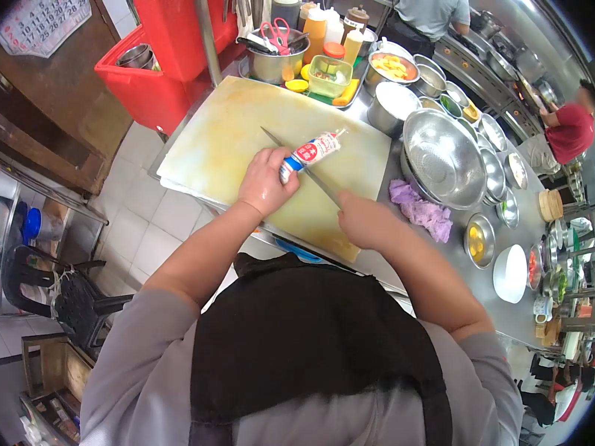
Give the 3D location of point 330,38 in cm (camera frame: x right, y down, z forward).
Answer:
(10.6, -54.7, 50.8)

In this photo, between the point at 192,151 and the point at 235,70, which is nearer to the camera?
the point at 192,151

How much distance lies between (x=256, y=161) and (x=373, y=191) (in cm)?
26.7

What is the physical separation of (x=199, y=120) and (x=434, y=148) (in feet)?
1.979

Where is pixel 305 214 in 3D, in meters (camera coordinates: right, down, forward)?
(0.015, -0.017, 0.464)

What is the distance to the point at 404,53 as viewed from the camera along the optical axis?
56.7cm

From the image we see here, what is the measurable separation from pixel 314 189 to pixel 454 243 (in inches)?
17.60

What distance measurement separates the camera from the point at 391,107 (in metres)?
0.482

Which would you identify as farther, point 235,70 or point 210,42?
point 235,70

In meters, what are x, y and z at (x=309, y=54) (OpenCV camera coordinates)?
(0.042, -0.491, 0.531)

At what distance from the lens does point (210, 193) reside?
47.0cm

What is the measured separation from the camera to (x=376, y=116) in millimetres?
532

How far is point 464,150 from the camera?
0.477 m

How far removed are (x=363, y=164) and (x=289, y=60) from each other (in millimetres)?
340

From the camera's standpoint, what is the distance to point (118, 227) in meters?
1.157

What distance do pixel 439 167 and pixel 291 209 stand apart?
0.406 m

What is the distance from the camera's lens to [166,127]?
815 mm

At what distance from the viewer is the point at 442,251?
54.6cm

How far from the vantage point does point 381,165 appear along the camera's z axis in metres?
0.512

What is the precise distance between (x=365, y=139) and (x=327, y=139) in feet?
0.384
